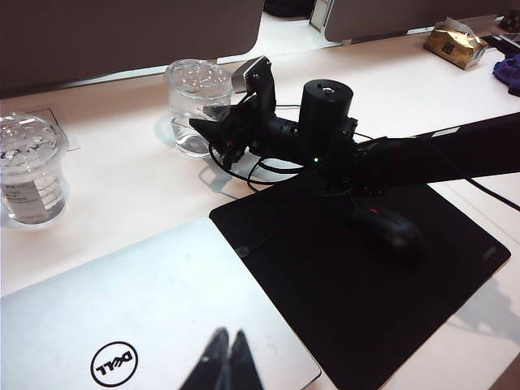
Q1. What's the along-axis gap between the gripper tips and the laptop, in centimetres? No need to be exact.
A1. 19

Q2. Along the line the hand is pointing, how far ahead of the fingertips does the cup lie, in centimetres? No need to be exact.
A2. 42

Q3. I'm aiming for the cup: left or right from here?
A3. left

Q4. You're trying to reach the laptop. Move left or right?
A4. left

